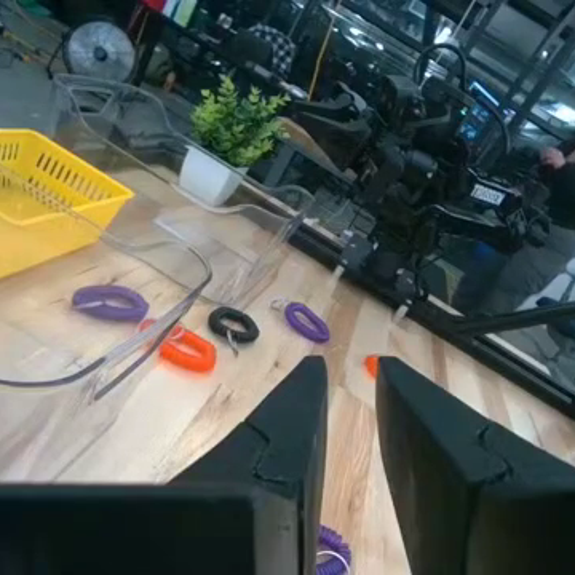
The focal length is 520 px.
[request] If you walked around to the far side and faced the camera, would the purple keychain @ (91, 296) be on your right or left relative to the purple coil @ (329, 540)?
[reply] right
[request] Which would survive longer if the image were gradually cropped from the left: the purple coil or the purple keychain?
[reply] the purple coil
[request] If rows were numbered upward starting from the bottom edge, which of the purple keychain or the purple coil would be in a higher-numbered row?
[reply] the purple keychain
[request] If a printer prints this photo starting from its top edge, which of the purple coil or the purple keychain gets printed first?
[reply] the purple keychain
